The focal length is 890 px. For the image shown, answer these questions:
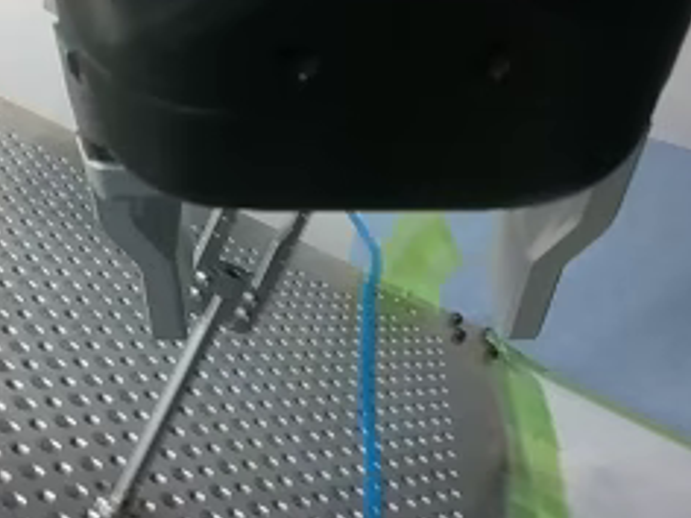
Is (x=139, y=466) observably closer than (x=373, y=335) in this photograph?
Yes

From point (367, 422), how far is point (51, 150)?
12.87 inches

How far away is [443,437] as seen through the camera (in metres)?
0.563

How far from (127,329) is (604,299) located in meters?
0.625

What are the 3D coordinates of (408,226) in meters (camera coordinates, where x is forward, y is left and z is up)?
(0.757, -0.053, 0.027)

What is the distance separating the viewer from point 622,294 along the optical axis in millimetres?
990

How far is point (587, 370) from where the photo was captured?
2.983ft

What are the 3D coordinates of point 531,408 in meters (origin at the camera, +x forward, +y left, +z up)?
(0.667, -0.137, -0.110)

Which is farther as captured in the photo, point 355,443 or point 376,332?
point 376,332

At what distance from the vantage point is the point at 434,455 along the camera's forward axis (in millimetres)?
540

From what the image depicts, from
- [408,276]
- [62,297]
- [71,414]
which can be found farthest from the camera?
[408,276]

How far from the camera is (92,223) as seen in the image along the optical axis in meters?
0.592

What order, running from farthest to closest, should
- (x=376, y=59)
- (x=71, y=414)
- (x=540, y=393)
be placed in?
1. (x=540, y=393)
2. (x=71, y=414)
3. (x=376, y=59)

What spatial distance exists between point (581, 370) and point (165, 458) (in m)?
0.583

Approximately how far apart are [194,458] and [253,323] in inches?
4.99

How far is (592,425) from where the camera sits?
701 mm

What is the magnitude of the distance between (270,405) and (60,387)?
12.5 centimetres

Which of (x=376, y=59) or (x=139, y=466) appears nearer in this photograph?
(x=376, y=59)

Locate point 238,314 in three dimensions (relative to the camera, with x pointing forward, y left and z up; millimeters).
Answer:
(330, 40, -21)

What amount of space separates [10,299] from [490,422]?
0.328 meters

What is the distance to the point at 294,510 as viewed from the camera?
426 millimetres

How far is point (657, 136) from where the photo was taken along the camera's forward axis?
4.428 ft

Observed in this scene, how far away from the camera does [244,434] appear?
46.0 centimetres
